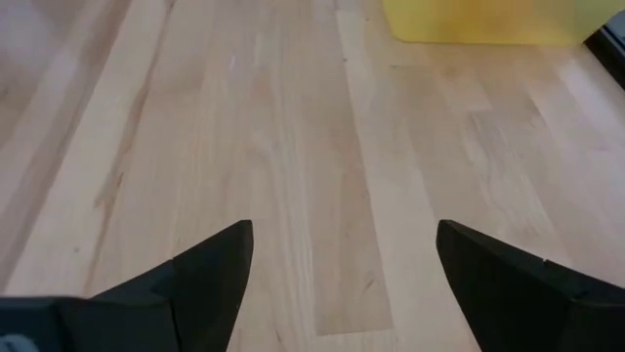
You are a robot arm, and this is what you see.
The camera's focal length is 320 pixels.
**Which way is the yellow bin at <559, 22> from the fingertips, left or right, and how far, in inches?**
10in to the right

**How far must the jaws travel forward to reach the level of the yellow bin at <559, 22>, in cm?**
29cm

